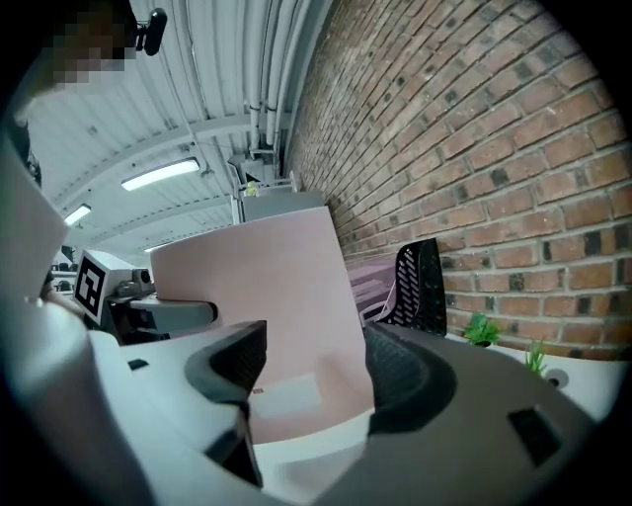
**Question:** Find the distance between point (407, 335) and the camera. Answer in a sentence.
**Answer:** Seen from the camera, point (407, 335) lies at a depth of 6.0 cm.

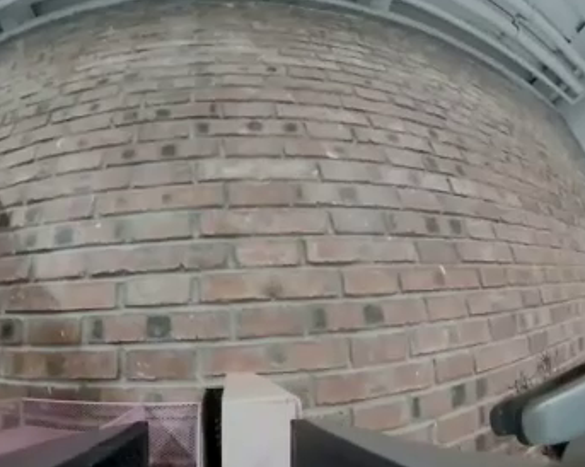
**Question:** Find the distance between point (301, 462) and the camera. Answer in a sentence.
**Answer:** Seen from the camera, point (301, 462) lies at a depth of 6.8 cm.

